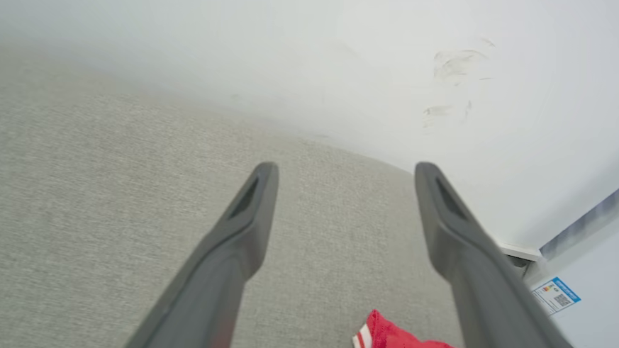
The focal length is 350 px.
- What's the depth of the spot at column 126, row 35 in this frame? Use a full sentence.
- Relative to the camera, the spot at column 126, row 35 sits at a depth of 54.7 centimeters.
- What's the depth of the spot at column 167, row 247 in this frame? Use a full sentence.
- Relative to the camera, the spot at column 167, row 247 sits at a depth of 28.3 centimeters.
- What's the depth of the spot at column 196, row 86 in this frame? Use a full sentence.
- Relative to the camera, the spot at column 196, row 86 sits at a depth of 60.1 centimeters.
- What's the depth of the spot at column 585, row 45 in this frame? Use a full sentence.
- Relative to the camera, the spot at column 585, row 45 sits at a depth of 52.1 centimeters.
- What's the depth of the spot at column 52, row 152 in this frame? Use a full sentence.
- Relative to the camera, the spot at column 52, row 152 sits at a depth of 30.8 centimeters.
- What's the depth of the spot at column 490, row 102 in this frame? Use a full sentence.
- Relative to the camera, the spot at column 490, row 102 sits at a depth of 60.2 centimeters.
